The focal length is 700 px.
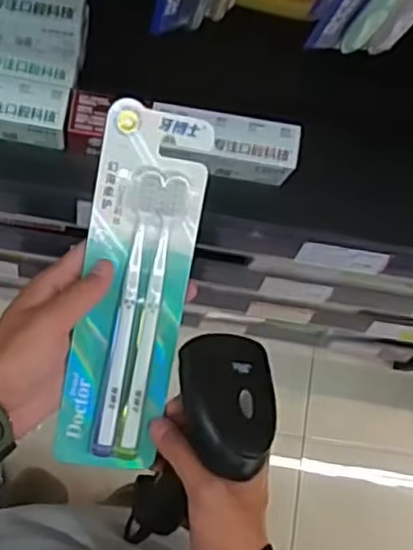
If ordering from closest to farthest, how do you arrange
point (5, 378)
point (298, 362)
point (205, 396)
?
point (5, 378) → point (205, 396) → point (298, 362)

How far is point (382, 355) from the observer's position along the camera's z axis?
1.538 meters

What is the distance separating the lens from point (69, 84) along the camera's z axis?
688 mm

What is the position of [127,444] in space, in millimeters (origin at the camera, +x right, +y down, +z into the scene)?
(-53, 114, 458)

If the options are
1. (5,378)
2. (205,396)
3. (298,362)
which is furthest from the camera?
(298,362)

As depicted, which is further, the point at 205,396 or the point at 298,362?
the point at 298,362

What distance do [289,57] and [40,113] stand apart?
0.287 m

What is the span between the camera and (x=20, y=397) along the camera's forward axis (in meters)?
0.406

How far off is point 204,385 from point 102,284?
0.091 meters

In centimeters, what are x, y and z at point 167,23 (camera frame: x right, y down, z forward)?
(-3.0, -17.8, 51.4)

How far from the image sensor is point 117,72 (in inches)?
32.16

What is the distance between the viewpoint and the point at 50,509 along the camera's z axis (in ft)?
1.886

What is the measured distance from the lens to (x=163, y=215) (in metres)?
0.453

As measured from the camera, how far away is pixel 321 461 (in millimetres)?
1490

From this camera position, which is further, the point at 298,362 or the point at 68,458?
the point at 298,362

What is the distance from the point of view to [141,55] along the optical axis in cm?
81.3

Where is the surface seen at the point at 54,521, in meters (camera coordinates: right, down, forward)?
(-0.124, 0.202, 0.550)

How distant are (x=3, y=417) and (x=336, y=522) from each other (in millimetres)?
1181

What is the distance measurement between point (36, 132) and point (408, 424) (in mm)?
1118

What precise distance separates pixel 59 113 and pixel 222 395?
370 mm

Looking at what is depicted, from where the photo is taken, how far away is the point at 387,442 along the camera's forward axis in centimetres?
152.7

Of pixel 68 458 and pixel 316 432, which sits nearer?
pixel 68 458
